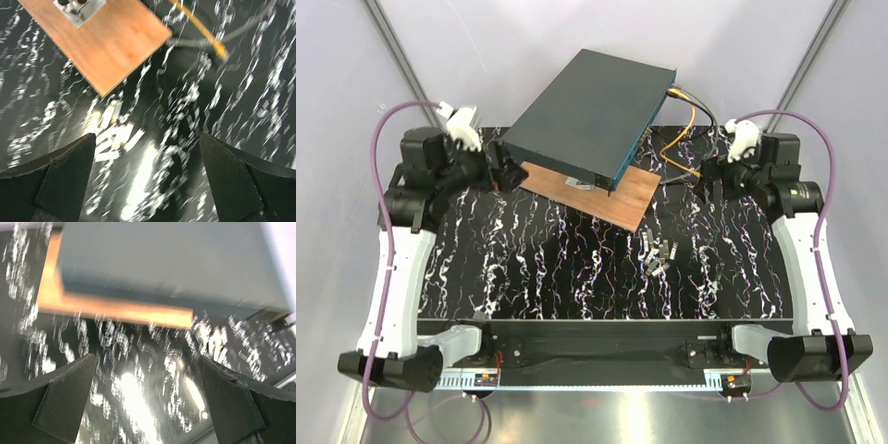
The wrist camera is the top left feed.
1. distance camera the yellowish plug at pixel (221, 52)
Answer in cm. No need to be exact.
Depth: 41 cm.
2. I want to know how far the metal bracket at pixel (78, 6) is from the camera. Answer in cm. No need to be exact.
43 cm from the camera.
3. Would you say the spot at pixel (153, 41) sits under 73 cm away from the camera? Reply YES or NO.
YES
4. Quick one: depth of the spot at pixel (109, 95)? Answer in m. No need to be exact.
I'd estimate 0.44 m.
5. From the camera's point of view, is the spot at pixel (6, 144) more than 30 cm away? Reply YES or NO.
YES
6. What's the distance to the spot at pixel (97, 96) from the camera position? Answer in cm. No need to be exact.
44 cm or so.
